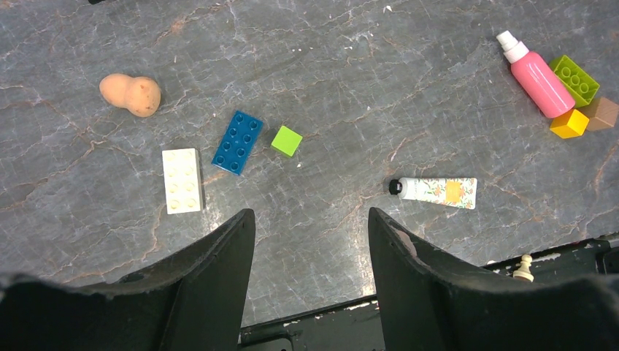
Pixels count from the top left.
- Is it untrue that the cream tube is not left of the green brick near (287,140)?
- No.
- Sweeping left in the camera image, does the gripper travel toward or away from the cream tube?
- Away from.
